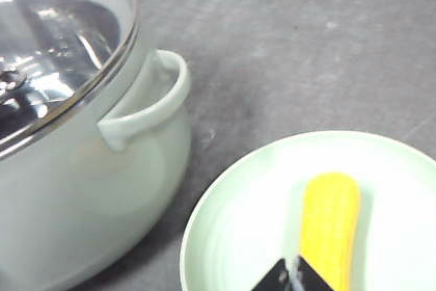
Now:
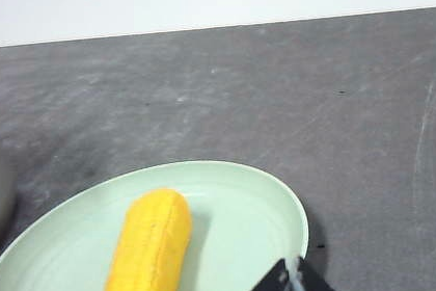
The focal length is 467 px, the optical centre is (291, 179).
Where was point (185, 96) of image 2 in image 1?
[334, 21]
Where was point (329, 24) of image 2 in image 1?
out of view
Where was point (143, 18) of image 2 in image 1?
out of view
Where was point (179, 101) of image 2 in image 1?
[328, 28]
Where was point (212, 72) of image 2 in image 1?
out of view
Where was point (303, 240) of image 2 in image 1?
out of view
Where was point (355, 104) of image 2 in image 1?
out of view
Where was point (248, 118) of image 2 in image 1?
[406, 67]
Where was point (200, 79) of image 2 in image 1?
out of view
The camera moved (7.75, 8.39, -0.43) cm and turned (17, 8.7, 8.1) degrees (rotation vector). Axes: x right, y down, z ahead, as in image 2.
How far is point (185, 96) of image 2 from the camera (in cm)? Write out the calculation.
Match in image 1: (334, 21)
Lens distortion: small
Corrected for the turn = (334, 21) rotated by (-17, -8.7, -8.1) degrees = (250, 166)
Disparity in y = 166 - 96 = 70 px
Pixels from centre = 166 - 179 = -13 px
Depth = (focal length * move down - pixels from centre * move ahead) / disparity = (467 * 8.39 - (-13) * (-0.43)) / 70 = (3918.13 - 5.59) / 70 = 3912.54 / 70 = 55.9 cm
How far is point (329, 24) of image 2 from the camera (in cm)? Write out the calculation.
Match in image 1: out of view, so can't triangulate
Depth by eye: about 71.2 cm
